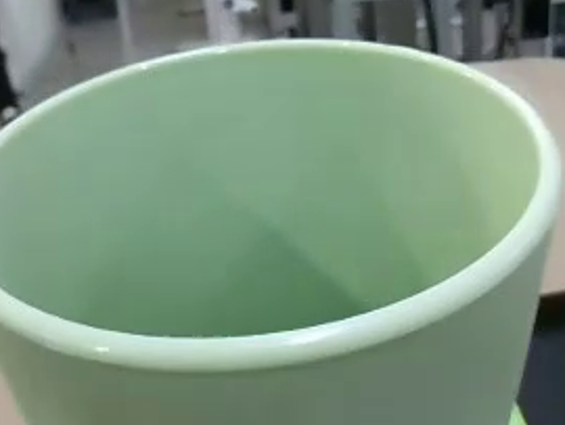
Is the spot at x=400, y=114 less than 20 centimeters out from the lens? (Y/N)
Y.
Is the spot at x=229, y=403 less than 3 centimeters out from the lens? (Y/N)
N.
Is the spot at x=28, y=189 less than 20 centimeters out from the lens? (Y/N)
Y.
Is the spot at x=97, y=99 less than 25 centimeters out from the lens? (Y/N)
Y.
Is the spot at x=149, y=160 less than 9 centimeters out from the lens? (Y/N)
N.
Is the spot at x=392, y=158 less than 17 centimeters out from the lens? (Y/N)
Y.
